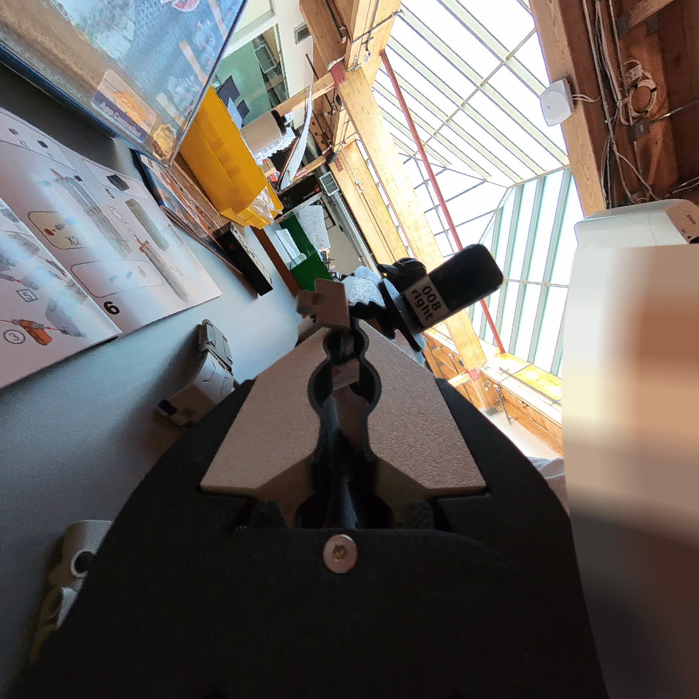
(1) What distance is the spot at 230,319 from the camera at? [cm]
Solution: The depth is 31.3 centimeters.
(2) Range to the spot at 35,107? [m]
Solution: Roughly 0.193 meters from the viewpoint.
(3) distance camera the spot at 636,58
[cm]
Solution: 196.5 centimeters from the camera.
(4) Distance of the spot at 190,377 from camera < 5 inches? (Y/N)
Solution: N
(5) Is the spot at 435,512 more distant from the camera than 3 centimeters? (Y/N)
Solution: Y
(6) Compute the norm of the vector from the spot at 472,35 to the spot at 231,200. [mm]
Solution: It comes to 6715 millimeters.
